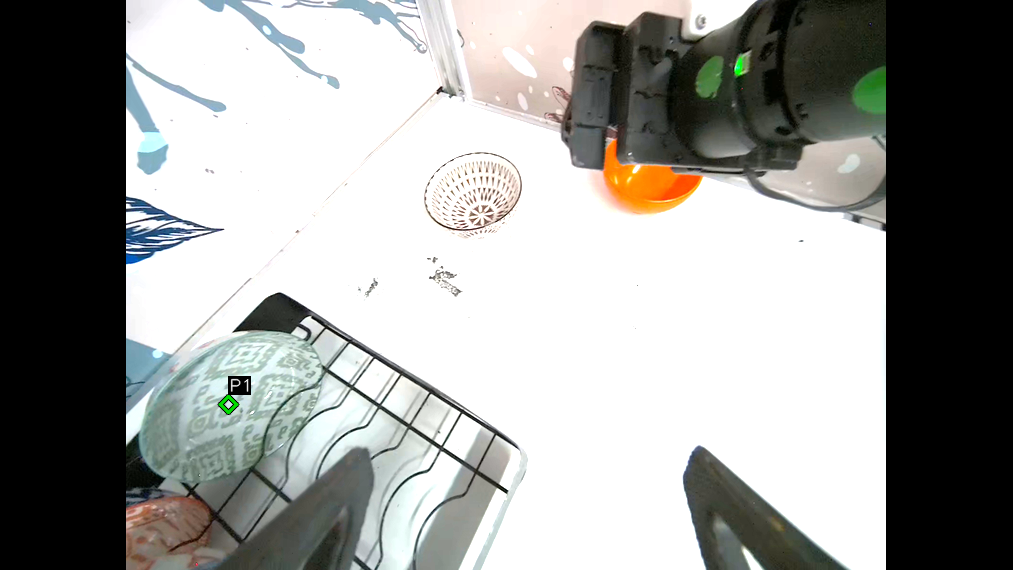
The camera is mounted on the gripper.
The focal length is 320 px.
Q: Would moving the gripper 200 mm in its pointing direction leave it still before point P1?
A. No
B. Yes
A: A
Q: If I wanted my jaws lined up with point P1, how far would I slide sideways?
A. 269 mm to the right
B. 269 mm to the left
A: B
